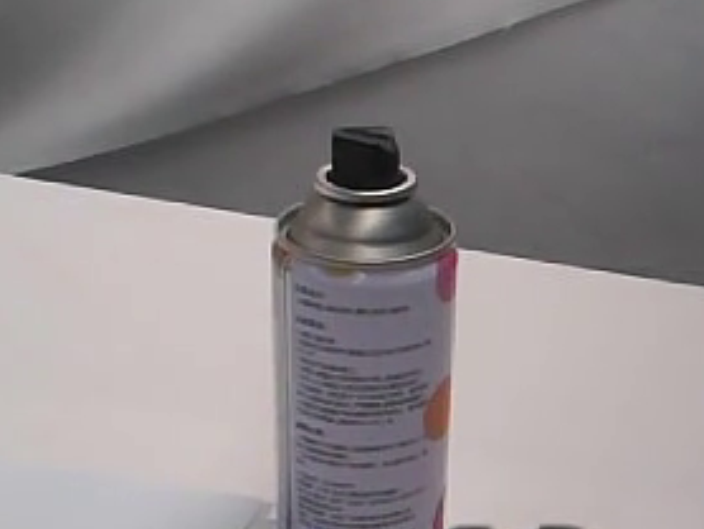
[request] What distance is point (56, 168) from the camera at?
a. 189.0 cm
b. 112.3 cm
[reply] b. 112.3 cm
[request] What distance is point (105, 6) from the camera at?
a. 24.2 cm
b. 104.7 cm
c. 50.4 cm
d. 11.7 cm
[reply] b. 104.7 cm
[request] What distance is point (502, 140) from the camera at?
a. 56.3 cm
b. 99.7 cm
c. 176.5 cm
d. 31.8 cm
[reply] b. 99.7 cm
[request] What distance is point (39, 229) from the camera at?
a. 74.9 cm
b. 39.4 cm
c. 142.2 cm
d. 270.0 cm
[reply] a. 74.9 cm
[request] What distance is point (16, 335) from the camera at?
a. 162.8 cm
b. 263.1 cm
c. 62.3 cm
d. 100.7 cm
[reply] c. 62.3 cm
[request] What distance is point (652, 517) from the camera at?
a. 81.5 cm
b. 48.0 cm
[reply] b. 48.0 cm
